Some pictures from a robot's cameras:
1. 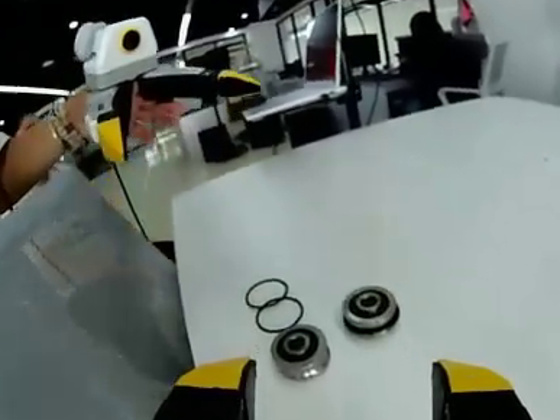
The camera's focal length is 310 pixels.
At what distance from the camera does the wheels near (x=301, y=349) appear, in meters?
around 0.2 m
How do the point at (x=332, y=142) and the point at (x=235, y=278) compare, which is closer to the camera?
the point at (x=235, y=278)
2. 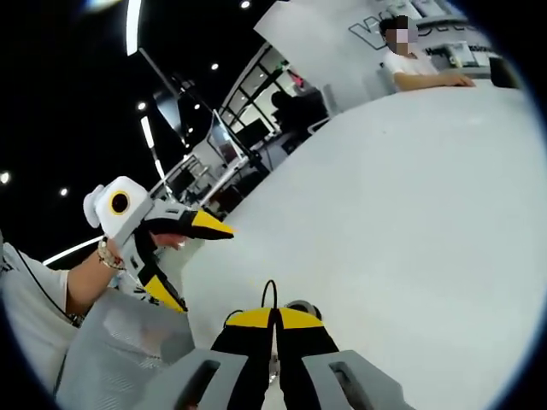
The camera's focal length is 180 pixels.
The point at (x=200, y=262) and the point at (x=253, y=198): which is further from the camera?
the point at (x=253, y=198)
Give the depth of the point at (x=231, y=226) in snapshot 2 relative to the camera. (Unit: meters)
around 0.5 m
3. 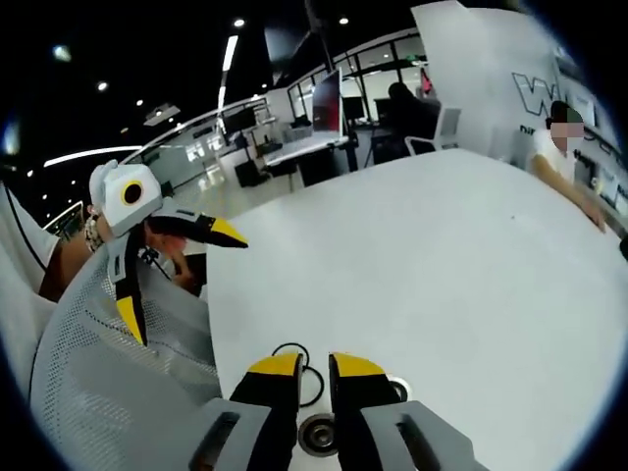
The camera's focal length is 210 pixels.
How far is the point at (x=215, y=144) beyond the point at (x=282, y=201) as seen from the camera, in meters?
around 3.6 m
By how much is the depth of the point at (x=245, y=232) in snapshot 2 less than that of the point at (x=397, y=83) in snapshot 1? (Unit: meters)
1.5 m
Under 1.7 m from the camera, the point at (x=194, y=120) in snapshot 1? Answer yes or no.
no
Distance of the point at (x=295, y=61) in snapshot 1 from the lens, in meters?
around 5.1 m
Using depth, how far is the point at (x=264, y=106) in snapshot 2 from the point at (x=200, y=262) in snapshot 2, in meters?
around 3.8 m
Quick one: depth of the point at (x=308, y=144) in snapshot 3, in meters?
around 0.6 m
